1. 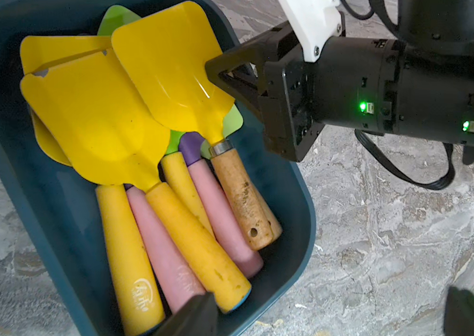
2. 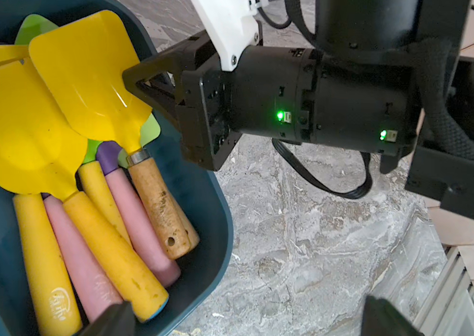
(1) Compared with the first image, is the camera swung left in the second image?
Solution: no
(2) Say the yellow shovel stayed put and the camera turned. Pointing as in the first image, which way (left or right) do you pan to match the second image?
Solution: right
